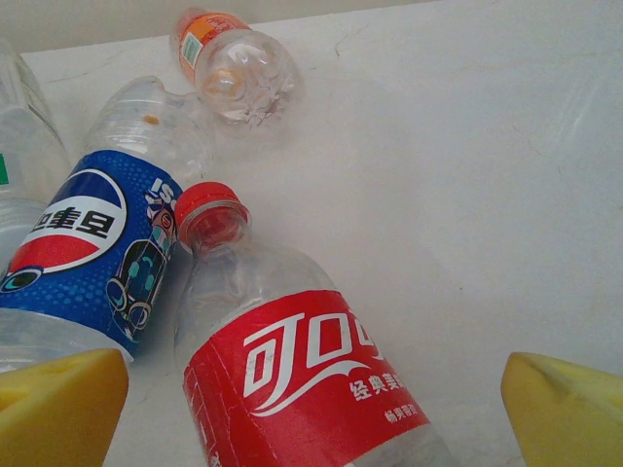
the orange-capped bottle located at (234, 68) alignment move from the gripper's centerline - 4.5 centimetres left, 5.9 centimetres up.
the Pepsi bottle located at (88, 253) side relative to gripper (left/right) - Left.
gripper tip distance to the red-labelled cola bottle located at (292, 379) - 0.7 centimetres.
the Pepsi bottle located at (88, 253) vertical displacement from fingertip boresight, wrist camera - 0.6 centimetres up.
